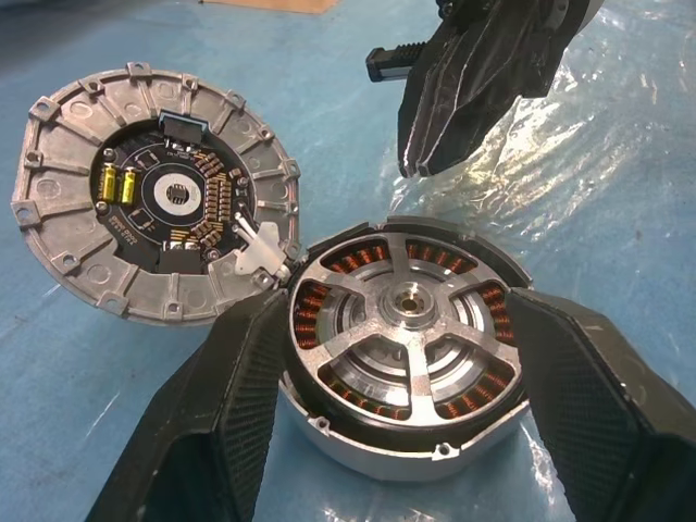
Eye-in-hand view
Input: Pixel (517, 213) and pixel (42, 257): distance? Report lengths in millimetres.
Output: approximately 210 mm
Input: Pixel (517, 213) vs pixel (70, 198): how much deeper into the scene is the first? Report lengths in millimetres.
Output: approximately 102 mm
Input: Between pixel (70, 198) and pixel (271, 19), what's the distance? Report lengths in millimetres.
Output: approximately 397 mm
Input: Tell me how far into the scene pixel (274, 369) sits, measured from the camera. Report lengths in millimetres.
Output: approximately 92 mm
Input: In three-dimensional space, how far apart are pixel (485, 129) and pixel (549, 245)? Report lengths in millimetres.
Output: approximately 100 mm
